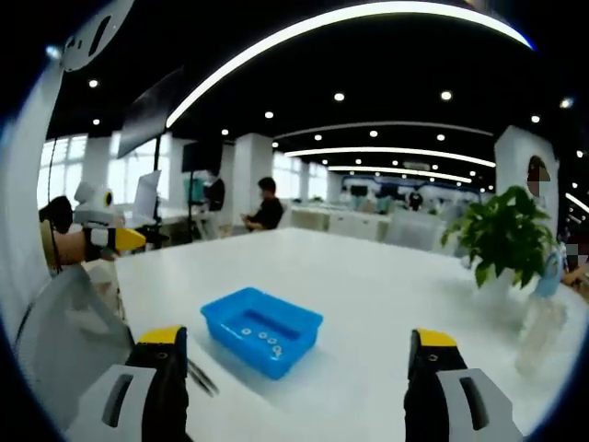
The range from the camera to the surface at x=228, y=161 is 13.7 feet.
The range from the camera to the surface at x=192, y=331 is 0.9 feet.
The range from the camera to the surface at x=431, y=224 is 4.2 feet.
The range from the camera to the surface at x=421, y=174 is 14.0 feet.
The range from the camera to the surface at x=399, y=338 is 0.9 feet.
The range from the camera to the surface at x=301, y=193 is 17.7 feet.
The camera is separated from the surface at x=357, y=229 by 8.6 feet.
